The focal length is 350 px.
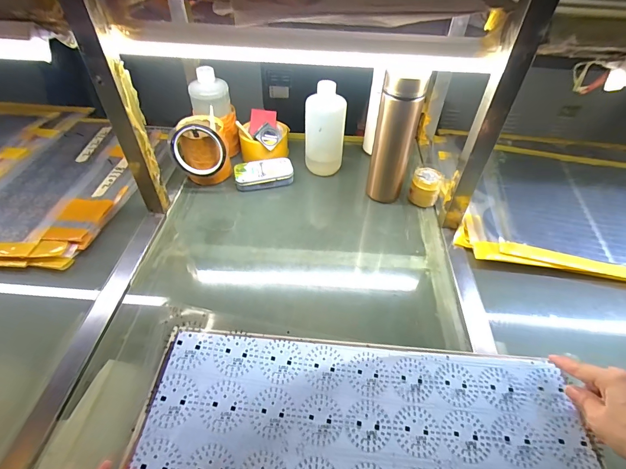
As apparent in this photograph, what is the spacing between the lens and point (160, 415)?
0.342 meters

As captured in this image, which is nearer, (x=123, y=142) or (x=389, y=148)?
(x=123, y=142)

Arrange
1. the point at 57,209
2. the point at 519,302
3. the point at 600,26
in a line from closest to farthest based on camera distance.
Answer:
the point at 600,26 < the point at 519,302 < the point at 57,209

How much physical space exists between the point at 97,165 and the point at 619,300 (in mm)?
934

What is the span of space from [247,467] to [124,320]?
0.819ft

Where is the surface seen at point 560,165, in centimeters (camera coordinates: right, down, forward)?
(54.4, -15.1, 76.0)

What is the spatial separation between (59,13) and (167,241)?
317 millimetres

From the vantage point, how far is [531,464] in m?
0.348

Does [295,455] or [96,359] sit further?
[96,359]

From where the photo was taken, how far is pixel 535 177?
732 mm

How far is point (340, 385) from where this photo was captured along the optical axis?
398 millimetres

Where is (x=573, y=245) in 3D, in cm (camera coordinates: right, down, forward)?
(42.7, 1.9, 56.6)

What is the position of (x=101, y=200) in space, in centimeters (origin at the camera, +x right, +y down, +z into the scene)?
(-37.2, -6.0, 60.7)

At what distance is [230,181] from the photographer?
68.6 cm

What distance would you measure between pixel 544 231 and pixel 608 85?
24.6cm

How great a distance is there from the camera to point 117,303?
0.484 metres

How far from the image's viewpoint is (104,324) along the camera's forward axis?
1.513ft

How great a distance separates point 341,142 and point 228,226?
264mm

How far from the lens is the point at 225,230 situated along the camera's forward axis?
0.614 meters

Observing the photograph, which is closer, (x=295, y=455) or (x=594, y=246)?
(x=295, y=455)

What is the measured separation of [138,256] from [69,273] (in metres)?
0.112

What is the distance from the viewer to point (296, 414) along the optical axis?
0.376 m

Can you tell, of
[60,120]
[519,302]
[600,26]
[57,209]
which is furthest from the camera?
[60,120]
